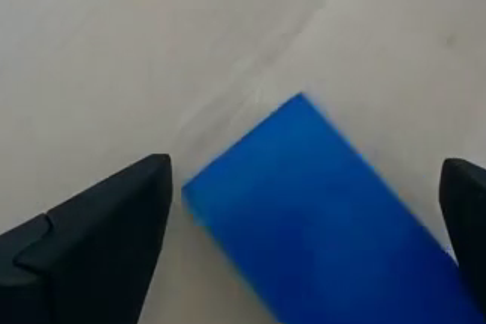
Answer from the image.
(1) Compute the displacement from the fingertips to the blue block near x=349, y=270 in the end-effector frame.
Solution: About 0.008 m right, 0.011 m down and 0.017 m back.
